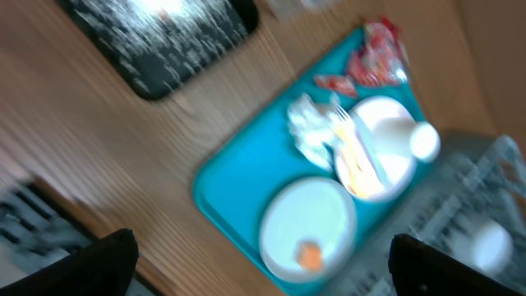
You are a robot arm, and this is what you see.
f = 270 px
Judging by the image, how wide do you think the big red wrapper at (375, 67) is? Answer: about 3.5 inches
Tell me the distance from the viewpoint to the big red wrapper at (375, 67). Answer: about 17.2 inches
